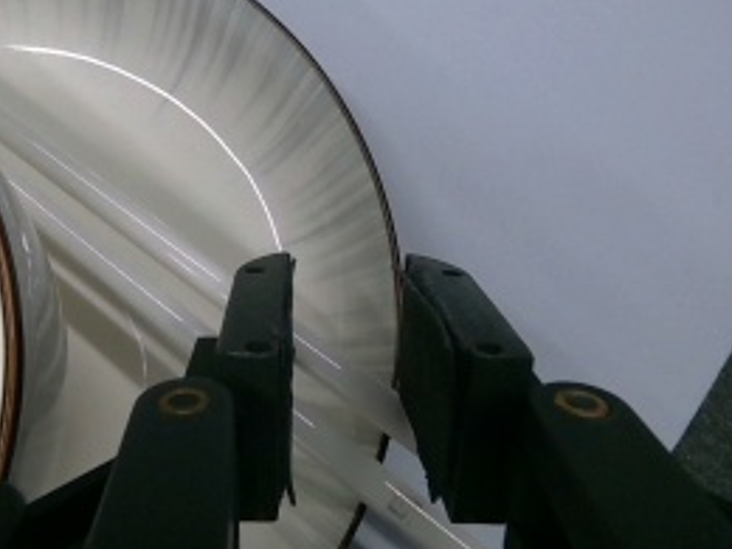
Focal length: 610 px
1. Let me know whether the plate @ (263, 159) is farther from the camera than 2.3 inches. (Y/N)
Y
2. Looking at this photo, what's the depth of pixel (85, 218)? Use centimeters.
13.5 centimeters
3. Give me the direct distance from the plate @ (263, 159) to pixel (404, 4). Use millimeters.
68 millimeters
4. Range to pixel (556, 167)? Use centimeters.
17.1 centimeters
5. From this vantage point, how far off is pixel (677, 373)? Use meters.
0.165 meters
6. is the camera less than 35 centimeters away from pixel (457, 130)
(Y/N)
Y
